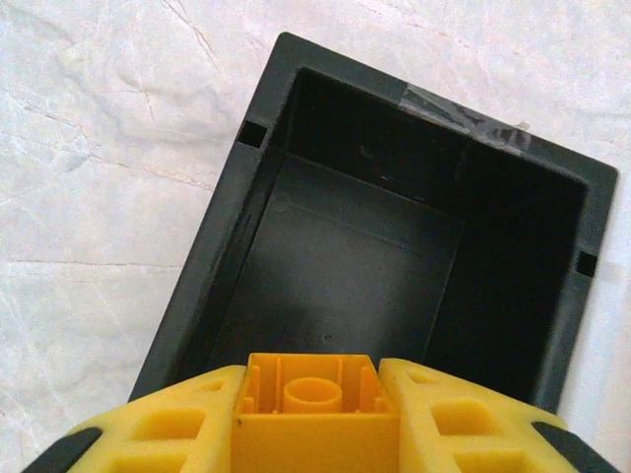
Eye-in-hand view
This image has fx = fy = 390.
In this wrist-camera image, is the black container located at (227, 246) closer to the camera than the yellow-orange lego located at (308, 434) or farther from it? Farther.
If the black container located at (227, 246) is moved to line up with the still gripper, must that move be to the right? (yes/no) Yes.
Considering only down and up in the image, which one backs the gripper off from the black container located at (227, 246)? Down.
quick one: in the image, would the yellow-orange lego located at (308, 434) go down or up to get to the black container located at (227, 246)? Up.
